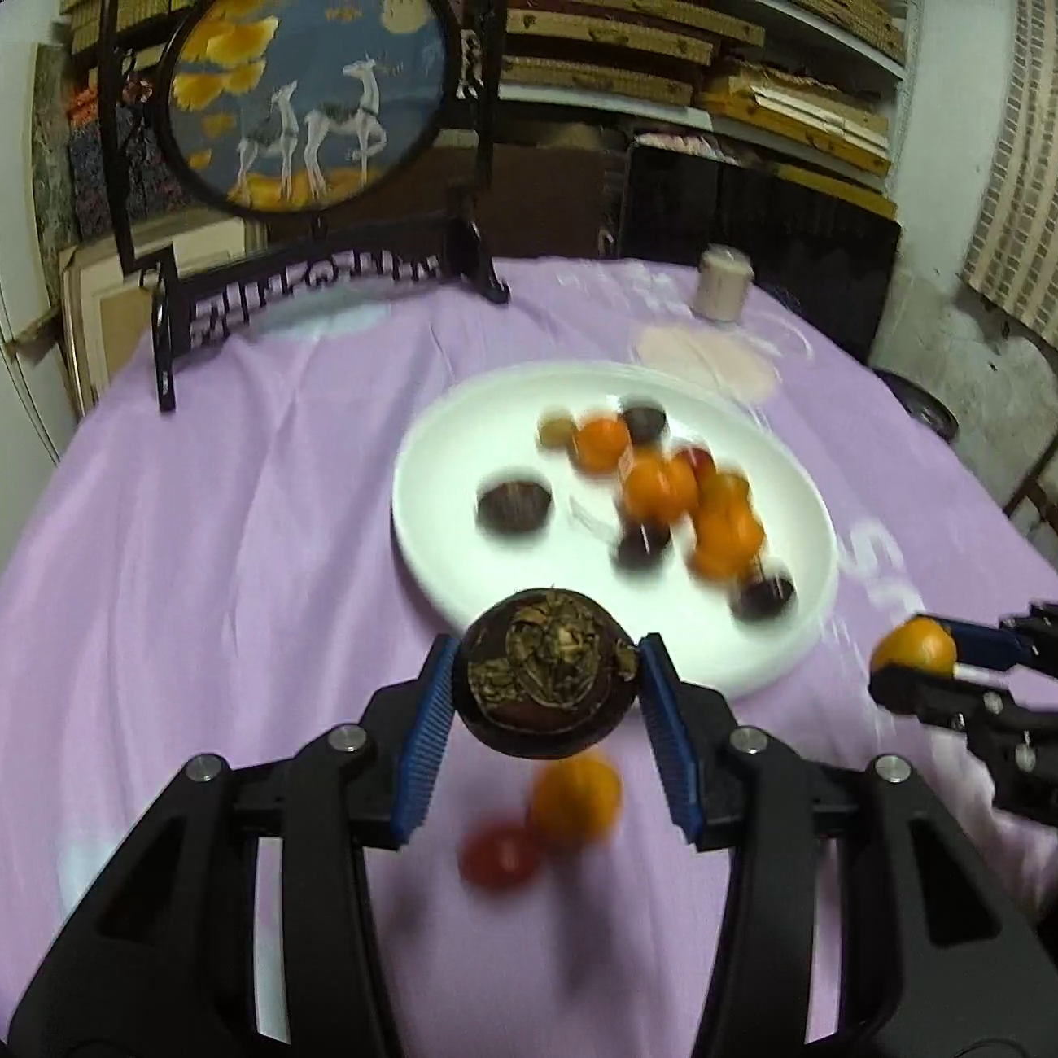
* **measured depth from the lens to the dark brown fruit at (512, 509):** 261 mm
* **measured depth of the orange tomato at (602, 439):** 297 mm
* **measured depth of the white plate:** 314 mm
